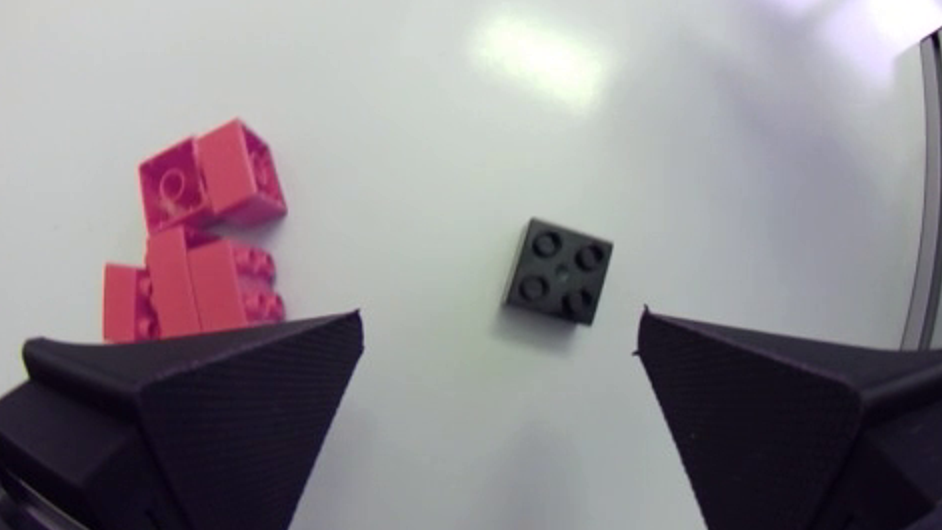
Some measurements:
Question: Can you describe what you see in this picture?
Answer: Several toy bricks lie on a smooth white surface, with a group of red ones on the left and a single black one near the middle, in view of my two dark gripper fingers.

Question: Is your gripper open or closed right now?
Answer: It is open.

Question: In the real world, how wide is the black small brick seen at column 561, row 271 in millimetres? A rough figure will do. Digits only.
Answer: 31

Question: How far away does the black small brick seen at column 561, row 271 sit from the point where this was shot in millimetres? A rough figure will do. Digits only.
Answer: 153

